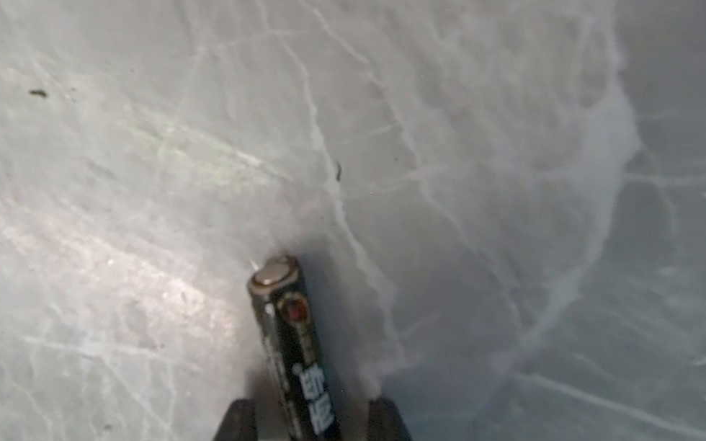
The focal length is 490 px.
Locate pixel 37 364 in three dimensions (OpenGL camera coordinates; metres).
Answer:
(-0.067, -0.028, -0.103)

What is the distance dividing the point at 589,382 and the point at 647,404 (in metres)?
0.01

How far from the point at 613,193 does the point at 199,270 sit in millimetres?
76

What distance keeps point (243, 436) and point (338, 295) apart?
2.7 cm

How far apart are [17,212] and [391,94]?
76 mm

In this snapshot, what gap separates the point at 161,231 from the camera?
0.302 feet

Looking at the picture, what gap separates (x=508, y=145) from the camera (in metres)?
0.09

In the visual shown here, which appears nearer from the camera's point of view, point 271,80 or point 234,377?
point 271,80

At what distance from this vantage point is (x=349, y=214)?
90mm

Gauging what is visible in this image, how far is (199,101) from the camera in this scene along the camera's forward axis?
8.4 centimetres

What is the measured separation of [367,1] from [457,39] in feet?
0.05

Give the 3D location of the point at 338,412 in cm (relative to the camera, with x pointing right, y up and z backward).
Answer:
(-0.4, -3.5, -10.4)

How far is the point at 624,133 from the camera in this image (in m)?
0.08

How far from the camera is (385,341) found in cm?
9.8

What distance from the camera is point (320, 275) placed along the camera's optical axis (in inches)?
3.69

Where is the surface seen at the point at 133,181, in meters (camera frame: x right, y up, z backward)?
(-0.042, 0.007, -0.089)

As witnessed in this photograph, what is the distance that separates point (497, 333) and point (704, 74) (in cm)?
5.4

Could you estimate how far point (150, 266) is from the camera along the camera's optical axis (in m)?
0.10

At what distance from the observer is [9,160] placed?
88 mm
